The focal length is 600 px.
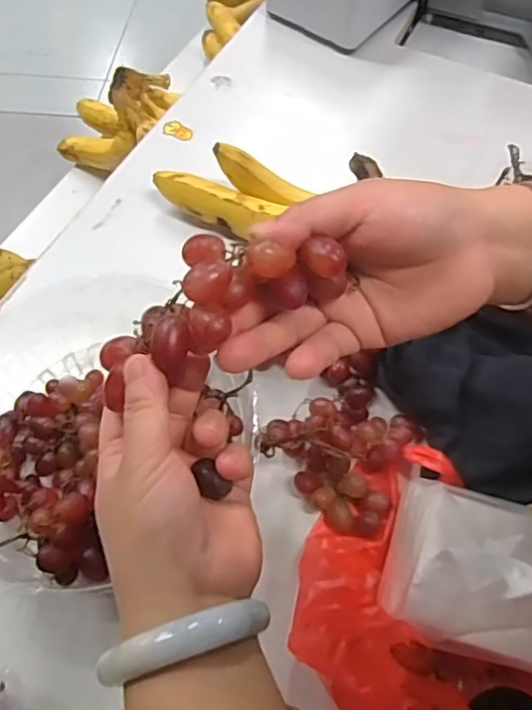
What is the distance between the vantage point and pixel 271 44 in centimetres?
71.7

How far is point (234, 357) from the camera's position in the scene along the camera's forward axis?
0.277 meters

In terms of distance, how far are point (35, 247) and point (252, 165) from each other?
0.430m

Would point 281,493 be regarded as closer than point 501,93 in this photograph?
Yes

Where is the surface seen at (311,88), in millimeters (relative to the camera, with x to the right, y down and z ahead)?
(55, -324, 694)

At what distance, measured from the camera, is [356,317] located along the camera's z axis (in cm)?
30.1

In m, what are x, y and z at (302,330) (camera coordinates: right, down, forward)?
(0.018, -0.013, 0.301)

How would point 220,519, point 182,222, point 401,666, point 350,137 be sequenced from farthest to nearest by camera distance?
point 350,137 → point 182,222 → point 401,666 → point 220,519

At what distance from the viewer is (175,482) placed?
25.9 centimetres

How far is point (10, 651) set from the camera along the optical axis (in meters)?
0.421

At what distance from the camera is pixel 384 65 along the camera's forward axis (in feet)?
2.267

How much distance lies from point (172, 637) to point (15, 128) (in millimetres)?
1873

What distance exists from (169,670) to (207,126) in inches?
22.47

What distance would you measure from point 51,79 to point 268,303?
72.62 inches

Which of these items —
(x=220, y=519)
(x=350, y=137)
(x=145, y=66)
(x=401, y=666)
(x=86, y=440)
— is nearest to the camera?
(x=220, y=519)

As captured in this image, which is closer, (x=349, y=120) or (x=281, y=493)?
(x=281, y=493)

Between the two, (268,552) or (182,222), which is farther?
(182,222)

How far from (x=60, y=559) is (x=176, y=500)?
0.535 feet

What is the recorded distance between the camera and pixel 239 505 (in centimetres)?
29.4

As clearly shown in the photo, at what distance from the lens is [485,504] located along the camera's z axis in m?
0.428

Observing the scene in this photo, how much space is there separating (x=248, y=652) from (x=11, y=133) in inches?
73.72

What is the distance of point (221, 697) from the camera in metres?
0.225

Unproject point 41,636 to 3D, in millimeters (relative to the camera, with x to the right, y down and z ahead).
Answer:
(-158, 195, 430)
